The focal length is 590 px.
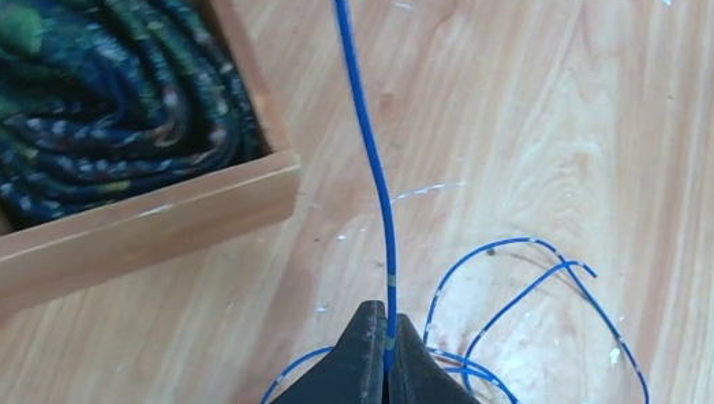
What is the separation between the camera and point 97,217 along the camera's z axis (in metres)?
0.17

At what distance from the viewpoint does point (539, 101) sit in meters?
0.27

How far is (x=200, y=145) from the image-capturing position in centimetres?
18.6

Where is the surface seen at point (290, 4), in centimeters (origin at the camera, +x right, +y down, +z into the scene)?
(-2.9, -8.5, 26.5)

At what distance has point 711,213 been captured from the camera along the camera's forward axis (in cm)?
26.0

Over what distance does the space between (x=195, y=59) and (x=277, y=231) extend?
6.8 cm

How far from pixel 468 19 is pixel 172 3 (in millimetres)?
138

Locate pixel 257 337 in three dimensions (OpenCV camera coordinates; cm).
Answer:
(-3.6, 4.9, 21.1)

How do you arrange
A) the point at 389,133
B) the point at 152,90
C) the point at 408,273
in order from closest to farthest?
the point at 152,90
the point at 408,273
the point at 389,133

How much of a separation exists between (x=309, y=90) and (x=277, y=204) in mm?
64

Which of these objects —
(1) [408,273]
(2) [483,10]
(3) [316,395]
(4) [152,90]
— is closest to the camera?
(3) [316,395]

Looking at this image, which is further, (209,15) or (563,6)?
(563,6)

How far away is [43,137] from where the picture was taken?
0.542 feet

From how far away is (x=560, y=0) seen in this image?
29.1cm

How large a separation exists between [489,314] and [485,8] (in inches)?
5.73

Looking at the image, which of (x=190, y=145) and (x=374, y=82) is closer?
(x=190, y=145)

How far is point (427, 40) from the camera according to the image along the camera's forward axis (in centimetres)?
27.0

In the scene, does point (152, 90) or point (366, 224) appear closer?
point (152, 90)

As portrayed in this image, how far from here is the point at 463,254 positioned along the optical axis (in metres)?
0.23

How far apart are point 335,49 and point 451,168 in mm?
72

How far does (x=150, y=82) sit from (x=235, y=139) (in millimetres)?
29

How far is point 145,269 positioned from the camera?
0.21 m

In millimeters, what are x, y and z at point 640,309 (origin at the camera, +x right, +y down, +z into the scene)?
(119, 45, 238)
